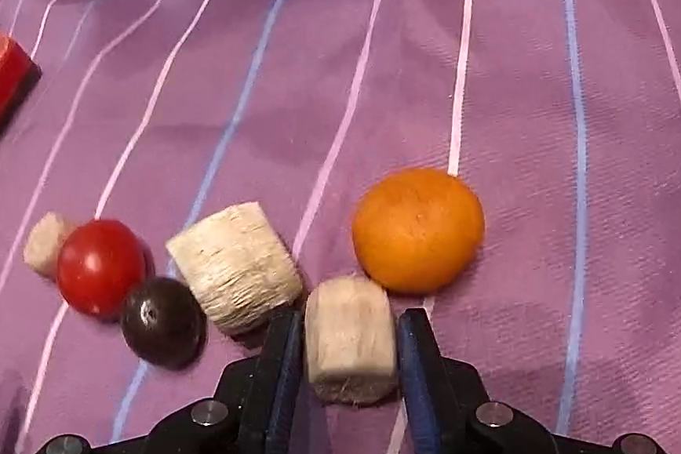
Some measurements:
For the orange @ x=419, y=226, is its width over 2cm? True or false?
true
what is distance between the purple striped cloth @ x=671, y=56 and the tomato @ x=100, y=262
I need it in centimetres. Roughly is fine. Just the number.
22
